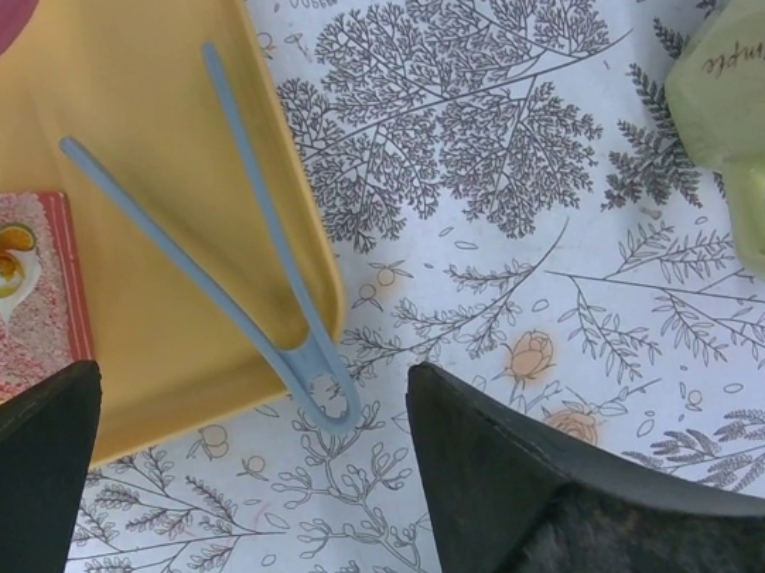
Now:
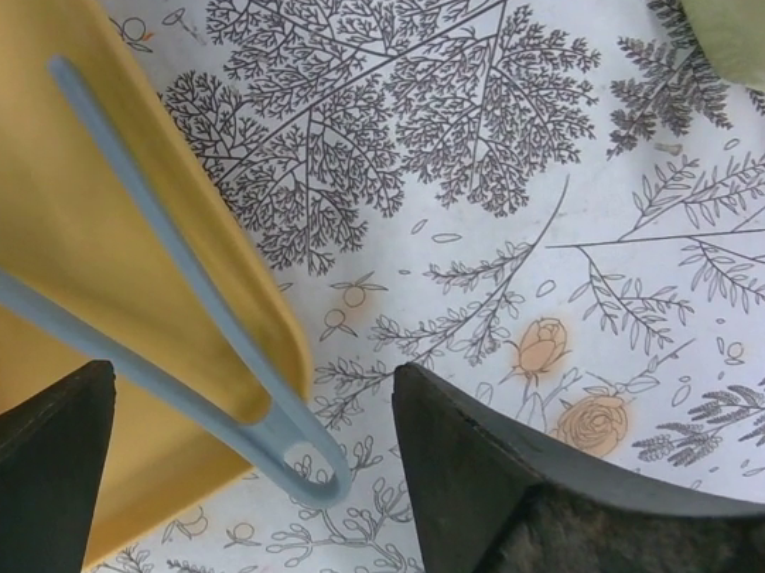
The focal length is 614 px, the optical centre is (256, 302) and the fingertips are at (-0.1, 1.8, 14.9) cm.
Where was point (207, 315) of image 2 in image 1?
[279, 261]
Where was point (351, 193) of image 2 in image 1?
[398, 193]
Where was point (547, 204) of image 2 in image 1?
[549, 236]
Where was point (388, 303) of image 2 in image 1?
[411, 289]
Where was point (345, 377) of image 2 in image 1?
[367, 343]
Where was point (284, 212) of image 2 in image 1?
[344, 198]
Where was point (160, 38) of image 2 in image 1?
[280, 51]
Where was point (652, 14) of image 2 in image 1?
[645, 108]
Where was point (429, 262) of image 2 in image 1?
[449, 262]
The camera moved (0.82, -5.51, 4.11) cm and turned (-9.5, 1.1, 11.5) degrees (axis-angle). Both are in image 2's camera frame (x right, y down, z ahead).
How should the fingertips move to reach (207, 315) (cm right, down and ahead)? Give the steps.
In image 1: (279, 261)
Lens distortion: small
With the camera's turn undone = (279, 261) rotated by (9.5, -1.1, -11.5) degrees = (248, 155)
Disparity in y = 155 - 315 = -160 px
Pixels from centre = 155 - 302 = -147 px
Depth = (focal length * move down - pixels from centre * move ahead) / disparity = (614 * (-5.51) - (-147) * 4.11) / (-160) = (-3383.14 - (-604.17)) / (-160) = -2778.97 / (-160) = 17.4 cm
Right of the camera = (x - centre x) * depth / focal length = (207 - 256) * 17.4 / 614 = -1.4 cm
Down from the camera = (y - centre y) * depth / focal length = (315 - 302) * 17.4 / 614 = 0.4 cm
From the fingertips = (right, down, depth) - fingertips = (-1.4, 0.4, 17.4) - (-0.1, 1.8, 14.9) = (-1.3, -1.4, 2.5) cm
Would closing now pinch that exact spot? no
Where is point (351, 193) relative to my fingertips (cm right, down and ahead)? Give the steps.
In image 1: (398, 193)
Lens distortion: small
With the camera's turn undone = (398, 193) rotated by (9.5, -1.1, -11.5) degrees = (356, 58)
Disparity in y = 58 - 193 = -135 px
Pixels from centre = 58 - 302 = -244 px
Depth = (focal length * move down - pixels from centre * move ahead) / disparity = (614 * (-5.51) - (-244) * 4.11) / (-135) = (-3383.14 - (-1002.84)) / (-135) = -2380.3 / (-135) = 17.6 cm
Right of the camera = (x - centre x) * depth / focal length = (351 - 256) * 17.6 / 614 = 2.7 cm
Down from the camera = (y - centre y) * depth / focal length = (193 - 302) * 17.6 / 614 = -3.1 cm
From the fingertips = (right, down, depth) - fingertips = (2.7, -3.1, 17.6) - (-0.1, 1.8, 14.9) = (2.8, -4.9, 2.7) cm
Would closing now pinch that exact spot? no
